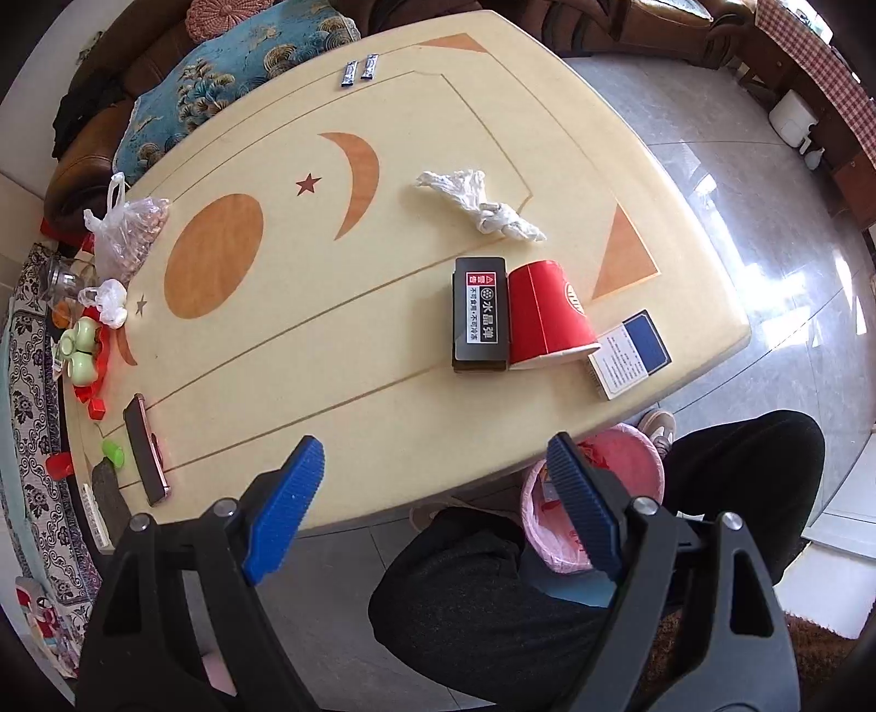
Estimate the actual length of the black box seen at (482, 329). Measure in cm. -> 10.7 cm
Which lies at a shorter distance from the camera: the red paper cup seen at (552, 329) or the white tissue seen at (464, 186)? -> the red paper cup
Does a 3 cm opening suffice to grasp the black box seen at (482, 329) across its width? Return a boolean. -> false
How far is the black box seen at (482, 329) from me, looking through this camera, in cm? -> 30.2 cm
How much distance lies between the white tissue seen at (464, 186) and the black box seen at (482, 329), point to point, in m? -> 0.159 m
